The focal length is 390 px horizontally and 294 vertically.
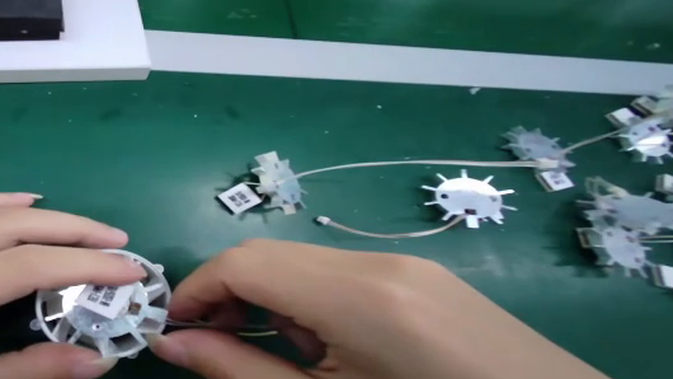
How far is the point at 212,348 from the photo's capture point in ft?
0.402

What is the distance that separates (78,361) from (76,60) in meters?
0.181

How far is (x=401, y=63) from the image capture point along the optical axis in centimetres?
31.7

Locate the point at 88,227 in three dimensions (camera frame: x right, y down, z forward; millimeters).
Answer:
(-80, 19, 121)

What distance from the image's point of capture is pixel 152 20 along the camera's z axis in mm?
1780

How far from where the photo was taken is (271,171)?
207 mm

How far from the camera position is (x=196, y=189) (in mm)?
199

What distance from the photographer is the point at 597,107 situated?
1.300ft

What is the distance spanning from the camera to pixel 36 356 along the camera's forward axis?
9.5cm

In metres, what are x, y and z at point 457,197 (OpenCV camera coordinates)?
(0.058, 0.005, 0.275)

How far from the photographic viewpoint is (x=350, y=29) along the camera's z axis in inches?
46.73

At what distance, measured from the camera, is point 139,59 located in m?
0.191

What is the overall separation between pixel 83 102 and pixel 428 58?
24.3cm

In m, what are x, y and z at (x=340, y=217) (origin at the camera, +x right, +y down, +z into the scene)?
(0.002, 0.019, 0.242)
